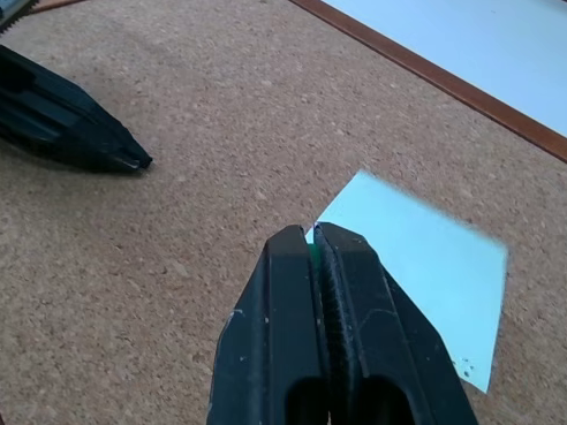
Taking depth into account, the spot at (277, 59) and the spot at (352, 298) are 22.5 centimeters apart.
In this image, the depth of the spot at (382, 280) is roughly 7.3 centimeters.
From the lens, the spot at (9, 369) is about 13.9 centimeters away.
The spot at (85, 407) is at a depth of 13.4 centimeters.
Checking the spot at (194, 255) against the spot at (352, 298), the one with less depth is the spot at (352, 298).
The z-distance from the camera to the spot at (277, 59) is 26.8 centimeters.
